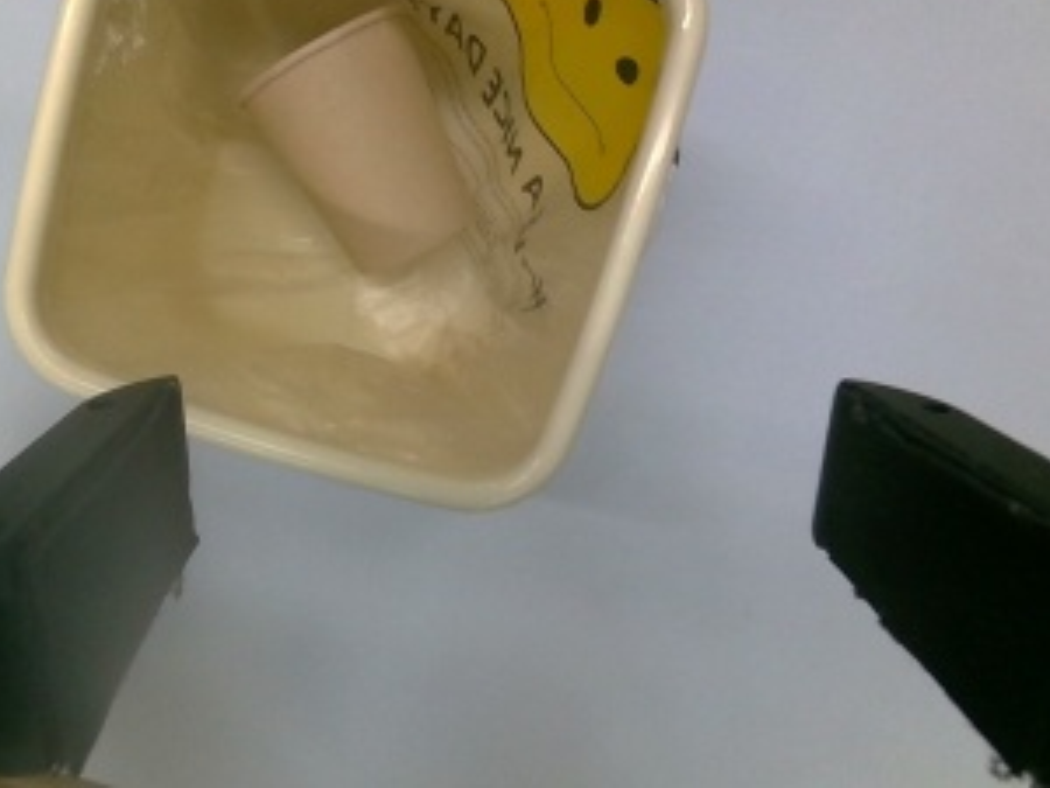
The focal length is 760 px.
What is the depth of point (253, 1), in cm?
29.1
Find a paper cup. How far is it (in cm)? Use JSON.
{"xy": [337, 103], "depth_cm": 26.4}
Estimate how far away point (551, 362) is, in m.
0.214
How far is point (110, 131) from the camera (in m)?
0.224
